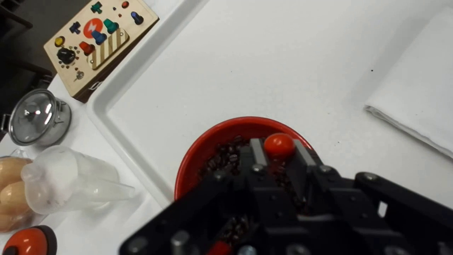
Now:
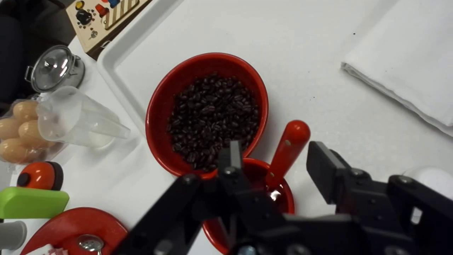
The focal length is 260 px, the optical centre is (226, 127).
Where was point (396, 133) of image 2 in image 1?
[434, 181]
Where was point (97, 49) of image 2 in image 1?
[84, 91]
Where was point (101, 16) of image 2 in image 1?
[86, 54]
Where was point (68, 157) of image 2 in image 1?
[61, 218]
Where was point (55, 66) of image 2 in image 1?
[37, 112]
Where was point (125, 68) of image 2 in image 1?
[120, 112]
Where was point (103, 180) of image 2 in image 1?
[106, 244]
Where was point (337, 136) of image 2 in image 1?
hidden
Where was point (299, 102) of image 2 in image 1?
[323, 147]
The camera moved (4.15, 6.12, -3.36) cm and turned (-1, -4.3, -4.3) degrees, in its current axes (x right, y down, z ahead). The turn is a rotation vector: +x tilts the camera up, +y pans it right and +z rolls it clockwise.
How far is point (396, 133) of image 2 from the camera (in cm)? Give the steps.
Same point in image 1: (434, 181)
Lens distortion: small
Without the rotation = (434, 181) rotated by (1, 4.3, 4.3) degrees = (462, 197)
Shift in x = 462 - 396 = 66 px
Pixels from centre = 462 - 226 = 236 px
Depth = (focal length · move right - pixels from centre · move ahead) / shift = (260 · 4.15 - 236 · (-3.36)) / 66 = (1079 - (-792.96)) / 66 = 1871.96 / 66 = 28.4 cm
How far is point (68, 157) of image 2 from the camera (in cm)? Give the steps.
Same point in image 1: (61, 218)
Lens distortion: small
Without the rotation = (61, 218) rotated by (1, 4.3, 4.3) degrees = (82, 198)
Shift in y = 198 - 157 = 41 px
Pixels from centre = 198 - 127 = 71 px
Depth = (focal length · move down - pixels from centre · move ahead) / shift = (260 · 6.12 - 71 · (-3.36)) / 41 = (1591.2 - (-238.56)) / 41 = 1829.76 / 41 = 44.6 cm
